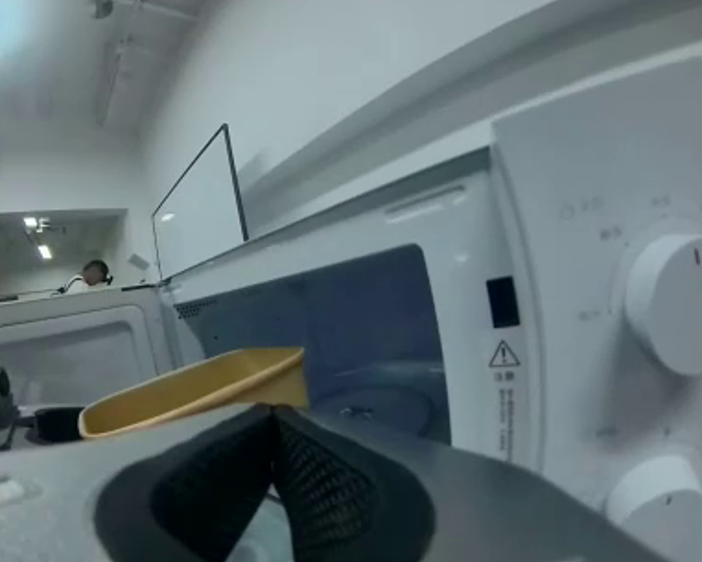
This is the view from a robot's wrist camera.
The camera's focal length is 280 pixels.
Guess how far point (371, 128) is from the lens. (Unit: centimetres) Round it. about 99cm
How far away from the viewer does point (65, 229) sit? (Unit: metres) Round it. about 3.04m
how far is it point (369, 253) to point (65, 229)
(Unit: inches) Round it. about 220in
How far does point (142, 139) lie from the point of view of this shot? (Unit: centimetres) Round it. about 216cm
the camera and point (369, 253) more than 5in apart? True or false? true
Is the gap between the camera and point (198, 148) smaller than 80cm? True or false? false
